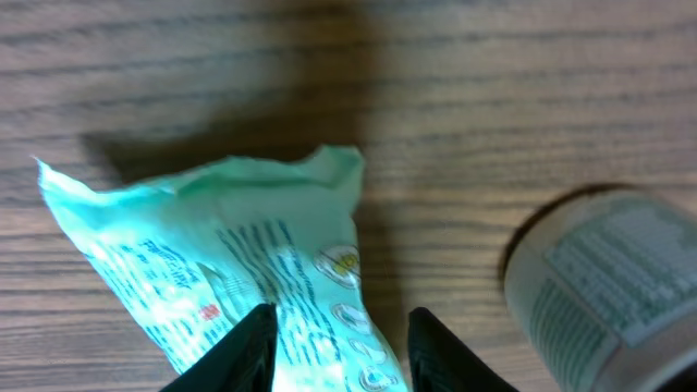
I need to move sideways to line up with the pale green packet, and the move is 0.033 metres left.
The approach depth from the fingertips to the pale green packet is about 0.008 metres.
